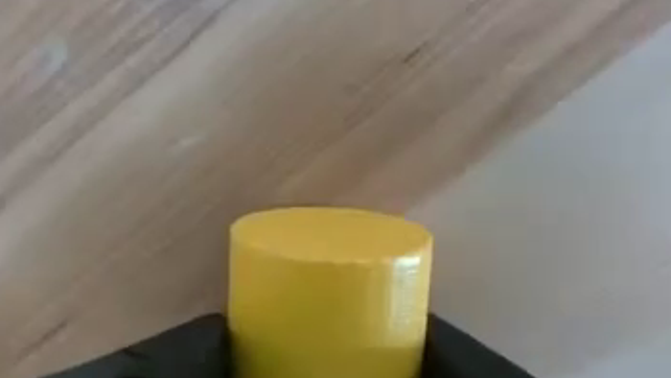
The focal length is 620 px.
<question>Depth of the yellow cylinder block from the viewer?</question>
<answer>8.3 cm</answer>
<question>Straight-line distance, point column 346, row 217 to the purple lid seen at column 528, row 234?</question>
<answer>can't see any purple lid</answer>
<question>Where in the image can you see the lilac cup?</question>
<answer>lilac cup not found</answer>
